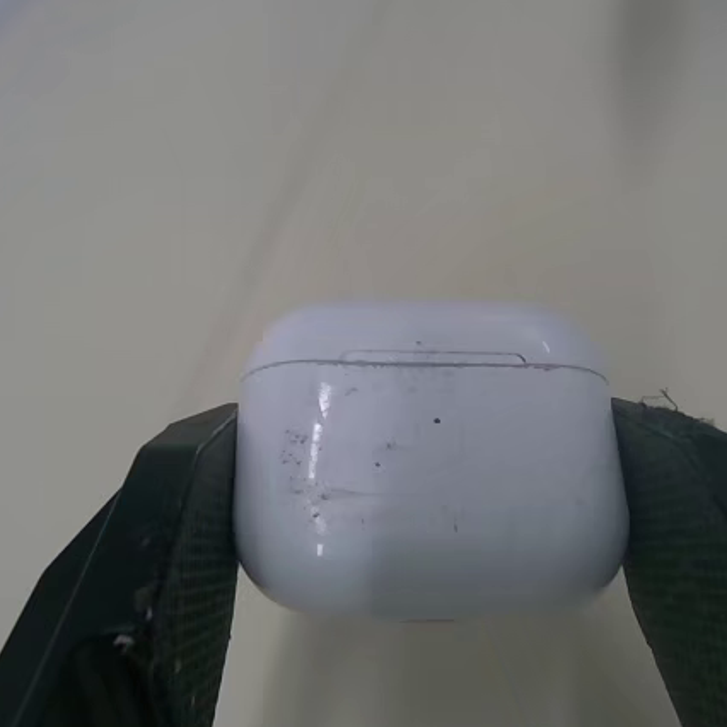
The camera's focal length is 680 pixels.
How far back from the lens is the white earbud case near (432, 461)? Approximately 7.9 centimeters.
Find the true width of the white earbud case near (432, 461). About 4.8 centimeters.
